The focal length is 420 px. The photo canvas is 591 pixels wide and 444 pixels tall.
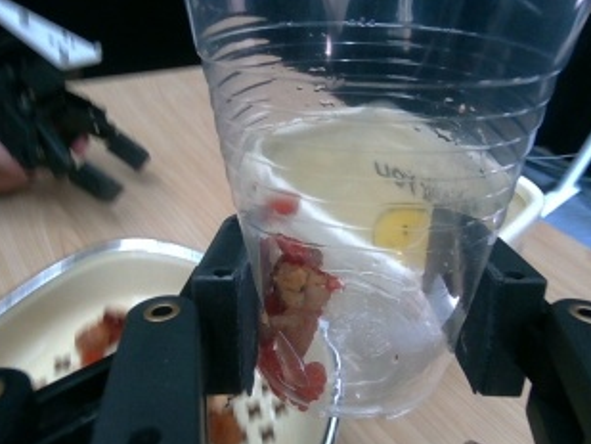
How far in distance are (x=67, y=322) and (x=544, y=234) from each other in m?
0.50

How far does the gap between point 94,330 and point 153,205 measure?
0.25m

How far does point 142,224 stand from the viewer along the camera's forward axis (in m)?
0.41

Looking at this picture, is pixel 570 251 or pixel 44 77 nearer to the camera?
pixel 44 77

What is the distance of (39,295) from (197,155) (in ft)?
1.15

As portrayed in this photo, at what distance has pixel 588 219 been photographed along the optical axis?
65.32 inches

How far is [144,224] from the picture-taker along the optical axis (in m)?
0.41

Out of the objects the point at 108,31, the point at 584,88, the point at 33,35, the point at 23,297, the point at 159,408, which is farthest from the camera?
the point at 584,88

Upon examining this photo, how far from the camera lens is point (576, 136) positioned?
1733mm

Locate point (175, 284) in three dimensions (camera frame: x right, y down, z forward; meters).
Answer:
(-0.060, 0.031, 0.208)

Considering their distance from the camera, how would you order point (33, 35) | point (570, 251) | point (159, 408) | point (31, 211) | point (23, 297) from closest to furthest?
point (159, 408) → point (23, 297) → point (33, 35) → point (31, 211) → point (570, 251)

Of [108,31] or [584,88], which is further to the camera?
[584,88]

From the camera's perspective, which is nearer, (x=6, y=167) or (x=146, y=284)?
(x=146, y=284)

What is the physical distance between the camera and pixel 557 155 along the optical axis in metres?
1.84

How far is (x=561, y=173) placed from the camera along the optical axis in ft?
6.05

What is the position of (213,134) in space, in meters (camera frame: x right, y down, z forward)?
(-0.109, -0.116, 0.559)

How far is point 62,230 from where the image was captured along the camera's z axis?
38.7 centimetres

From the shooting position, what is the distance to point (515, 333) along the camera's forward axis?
0.248 ft

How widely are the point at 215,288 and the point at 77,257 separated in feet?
0.50

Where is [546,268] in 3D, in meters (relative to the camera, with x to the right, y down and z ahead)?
(0.269, 0.050, 0.435)

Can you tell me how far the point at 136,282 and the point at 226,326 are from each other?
147 mm

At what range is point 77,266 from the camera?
0.639 ft
